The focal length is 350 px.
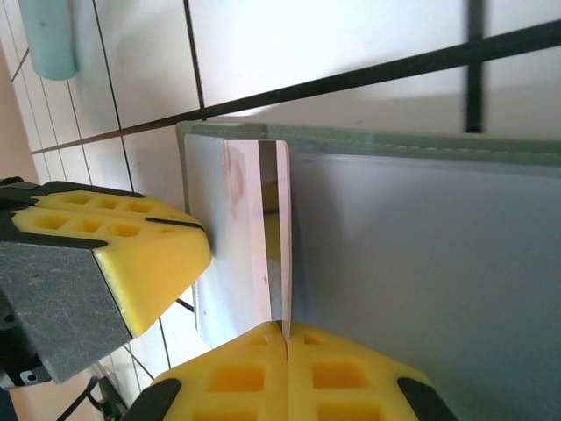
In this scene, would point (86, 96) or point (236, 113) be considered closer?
point (236, 113)

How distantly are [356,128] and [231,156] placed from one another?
4.3cm

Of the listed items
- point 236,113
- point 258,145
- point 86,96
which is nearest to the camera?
point 258,145

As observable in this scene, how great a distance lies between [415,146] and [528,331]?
42mm

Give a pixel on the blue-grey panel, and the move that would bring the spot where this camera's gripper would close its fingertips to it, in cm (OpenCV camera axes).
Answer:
(395, 262), offset (2.6, -2.3, -1.0)

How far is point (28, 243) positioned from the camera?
0.10m

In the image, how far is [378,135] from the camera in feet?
0.26

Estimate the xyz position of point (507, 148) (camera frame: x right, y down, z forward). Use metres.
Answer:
(0.041, -0.012, 0.062)

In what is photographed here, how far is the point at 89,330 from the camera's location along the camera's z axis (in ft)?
0.37

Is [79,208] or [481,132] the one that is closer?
[481,132]

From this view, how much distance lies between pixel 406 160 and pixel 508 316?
3.7cm

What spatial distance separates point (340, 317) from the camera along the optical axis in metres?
0.10

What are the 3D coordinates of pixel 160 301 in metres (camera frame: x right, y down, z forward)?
(-0.042, 0.030, 0.121)

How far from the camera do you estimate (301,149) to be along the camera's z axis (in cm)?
9.8

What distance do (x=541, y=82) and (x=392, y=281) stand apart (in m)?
0.05

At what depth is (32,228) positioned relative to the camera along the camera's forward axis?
10.8 centimetres

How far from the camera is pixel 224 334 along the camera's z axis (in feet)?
0.49

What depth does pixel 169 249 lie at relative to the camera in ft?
0.40
